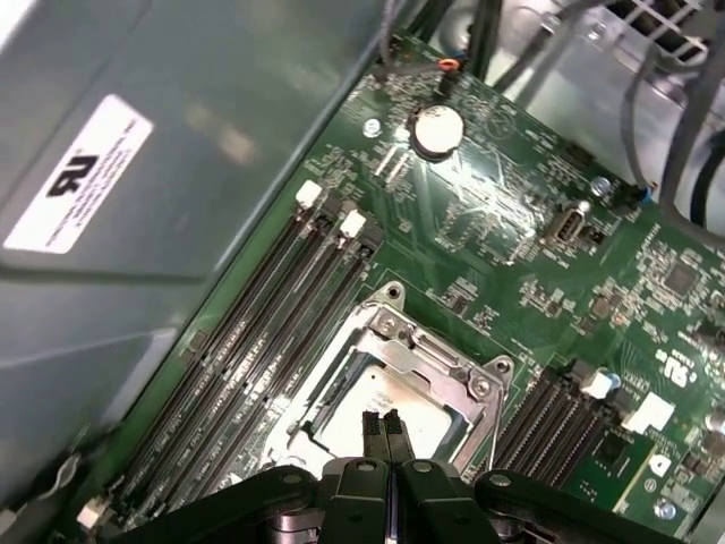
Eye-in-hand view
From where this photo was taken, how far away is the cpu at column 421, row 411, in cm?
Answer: I'd estimate 18.4 centimeters.
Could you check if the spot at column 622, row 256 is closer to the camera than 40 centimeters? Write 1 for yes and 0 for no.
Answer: 1
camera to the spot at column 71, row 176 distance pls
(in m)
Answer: Depth: 0.075 meters.
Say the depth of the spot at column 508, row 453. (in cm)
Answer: Estimated at 18.9 centimeters.
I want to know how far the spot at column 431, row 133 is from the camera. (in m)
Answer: About 0.188 meters.
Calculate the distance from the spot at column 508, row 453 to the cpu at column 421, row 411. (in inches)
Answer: It's about 1.7 inches.
